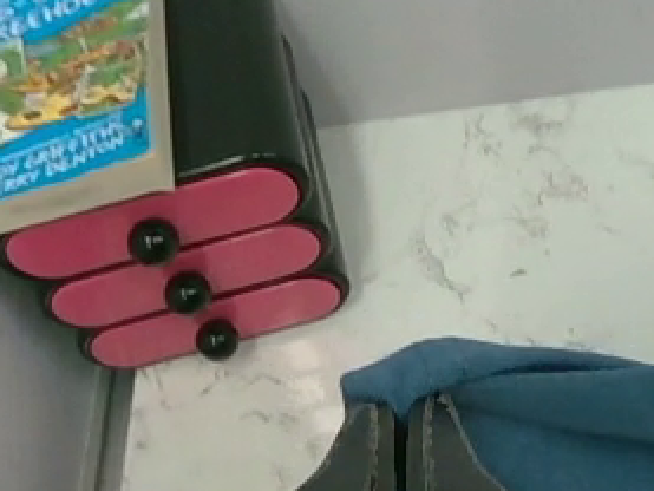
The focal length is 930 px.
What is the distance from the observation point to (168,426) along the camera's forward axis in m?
0.67

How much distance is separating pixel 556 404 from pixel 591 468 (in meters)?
0.02

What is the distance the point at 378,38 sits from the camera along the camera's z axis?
722mm

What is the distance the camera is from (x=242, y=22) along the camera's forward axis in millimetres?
624

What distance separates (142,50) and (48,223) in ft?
0.38

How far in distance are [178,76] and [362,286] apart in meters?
0.21

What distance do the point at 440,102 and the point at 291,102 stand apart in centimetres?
21.2

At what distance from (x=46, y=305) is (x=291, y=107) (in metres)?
0.21

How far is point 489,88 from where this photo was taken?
2.495 feet

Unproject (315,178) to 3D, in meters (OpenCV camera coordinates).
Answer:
(-0.007, -0.045, 0.632)

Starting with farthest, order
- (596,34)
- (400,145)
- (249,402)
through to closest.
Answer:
(400,145)
(596,34)
(249,402)

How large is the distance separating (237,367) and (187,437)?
62mm

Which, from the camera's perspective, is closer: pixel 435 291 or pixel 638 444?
pixel 638 444

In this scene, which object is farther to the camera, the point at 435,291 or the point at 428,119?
the point at 428,119

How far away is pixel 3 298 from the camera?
2.063 ft

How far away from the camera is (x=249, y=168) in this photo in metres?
0.55

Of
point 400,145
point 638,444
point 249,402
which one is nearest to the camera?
point 638,444

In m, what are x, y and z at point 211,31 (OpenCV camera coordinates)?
(-0.074, -0.138, 0.620)

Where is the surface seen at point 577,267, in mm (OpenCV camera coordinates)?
(183, 16, 664)

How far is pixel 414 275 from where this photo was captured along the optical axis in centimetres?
69.3

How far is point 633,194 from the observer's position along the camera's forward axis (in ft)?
2.26

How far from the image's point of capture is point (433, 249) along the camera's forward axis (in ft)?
2.31
